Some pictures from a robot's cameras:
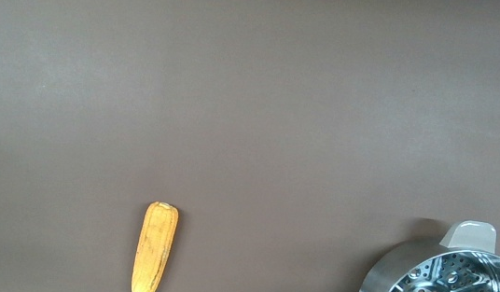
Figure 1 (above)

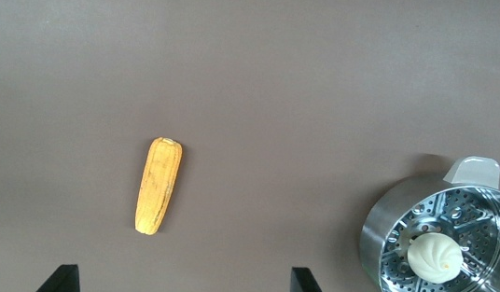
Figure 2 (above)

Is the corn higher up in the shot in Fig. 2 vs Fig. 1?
yes
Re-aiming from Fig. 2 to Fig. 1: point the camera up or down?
up
